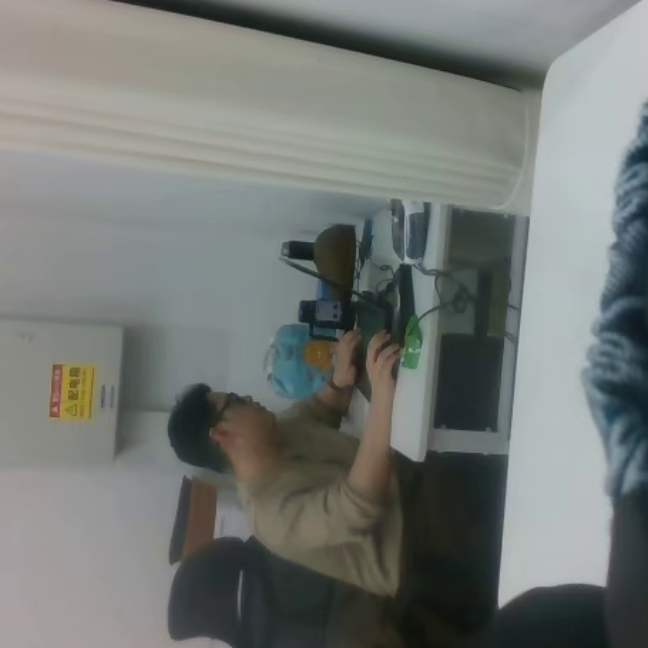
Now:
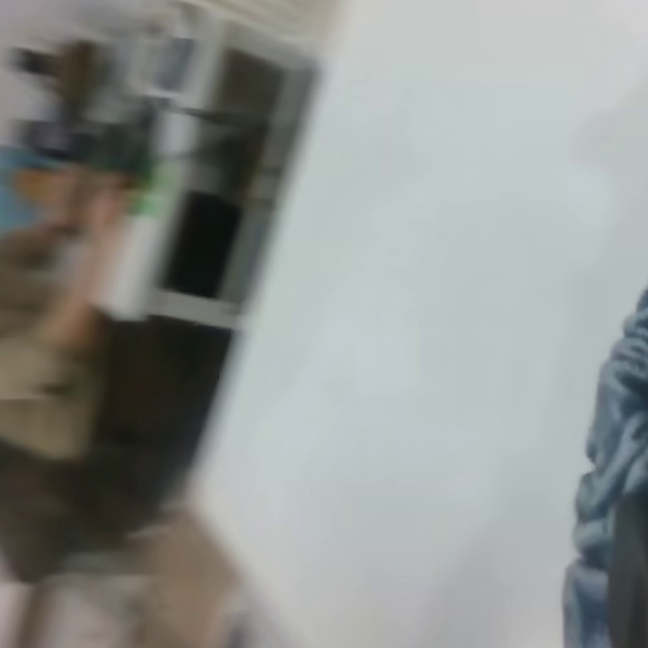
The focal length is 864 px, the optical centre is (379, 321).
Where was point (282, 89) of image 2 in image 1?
[513, 228]
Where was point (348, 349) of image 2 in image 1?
[593, 470]
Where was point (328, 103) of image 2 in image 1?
[540, 259]
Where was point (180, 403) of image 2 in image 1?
[476, 530]
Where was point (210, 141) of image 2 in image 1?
[458, 290]
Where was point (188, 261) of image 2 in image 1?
[458, 398]
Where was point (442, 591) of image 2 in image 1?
out of view
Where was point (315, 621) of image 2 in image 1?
out of view
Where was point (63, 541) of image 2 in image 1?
out of view
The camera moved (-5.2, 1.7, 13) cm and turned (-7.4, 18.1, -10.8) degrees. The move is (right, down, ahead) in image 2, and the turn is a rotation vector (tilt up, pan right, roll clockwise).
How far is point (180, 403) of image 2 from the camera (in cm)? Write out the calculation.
In image 1: (476, 530)
Lens distortion: small
Without the rotation = (476, 530) rotated by (7.4, -18.1, 10.8) degrees = (172, 406)
Disparity in x = 172 - 180 = -8 px, too small to triangulate
Depth ≈ 193.6 cm
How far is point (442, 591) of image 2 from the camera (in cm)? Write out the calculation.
In image 1: out of view, so can't triangulate
Depth ≈ 48.8 cm
